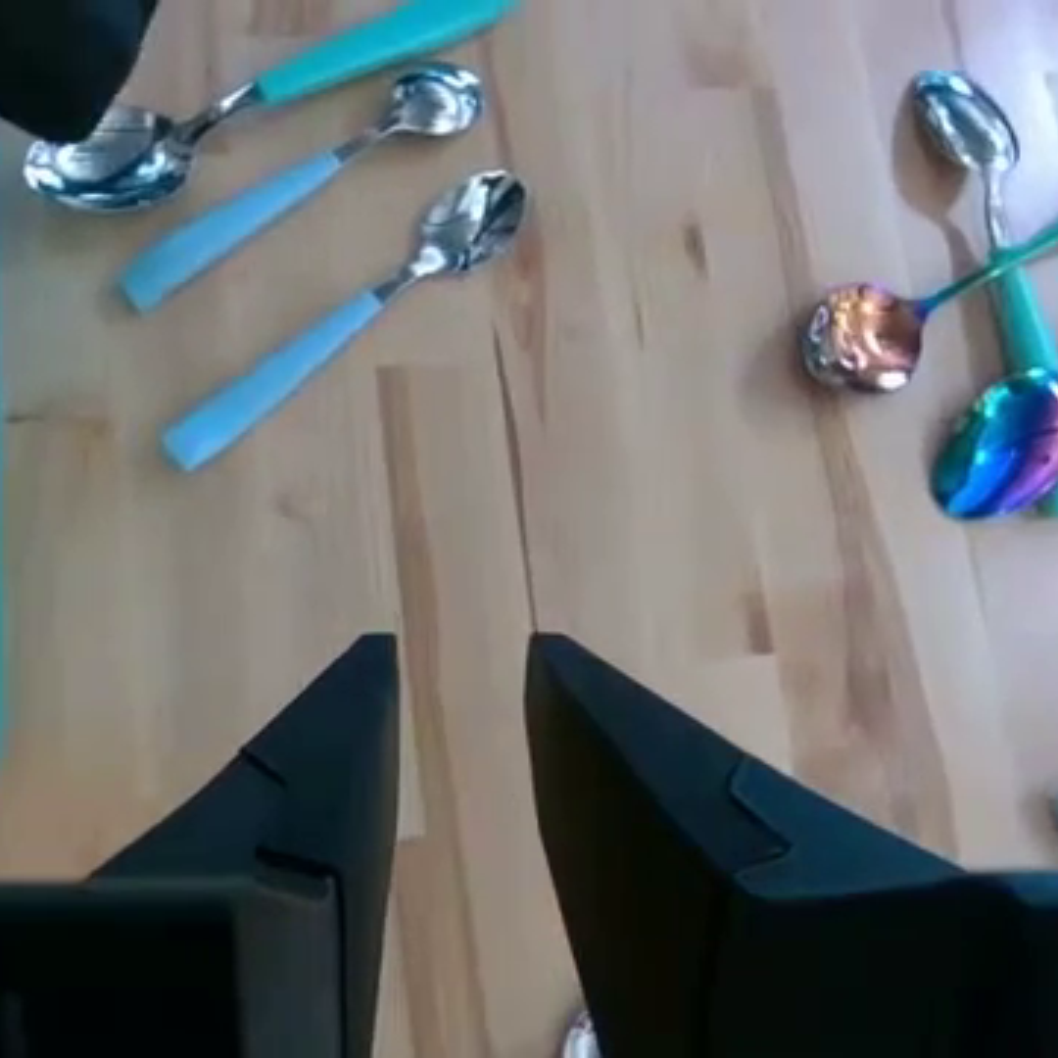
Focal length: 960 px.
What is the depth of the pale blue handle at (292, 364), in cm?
32.7
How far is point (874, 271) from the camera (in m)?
0.374
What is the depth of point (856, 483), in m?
0.354
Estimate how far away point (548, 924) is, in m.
0.303
